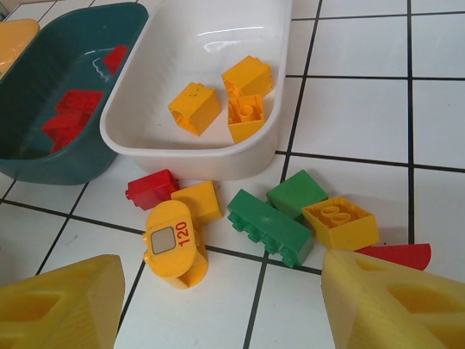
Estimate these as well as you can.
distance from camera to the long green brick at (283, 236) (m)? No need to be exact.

About 0.24 meters.

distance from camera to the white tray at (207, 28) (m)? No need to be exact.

About 0.44 meters.

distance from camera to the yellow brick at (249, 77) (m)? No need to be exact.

About 0.34 meters.

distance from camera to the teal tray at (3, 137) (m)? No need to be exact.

About 0.39 meters.

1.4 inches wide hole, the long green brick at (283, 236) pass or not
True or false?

True.

